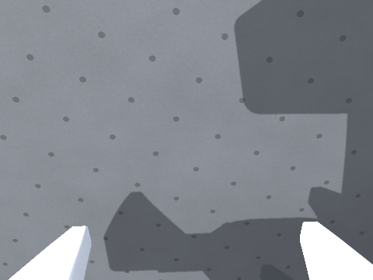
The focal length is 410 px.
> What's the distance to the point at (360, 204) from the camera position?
16.3cm
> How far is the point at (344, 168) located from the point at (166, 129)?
6.9cm
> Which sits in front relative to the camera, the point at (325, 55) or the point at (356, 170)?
The point at (325, 55)
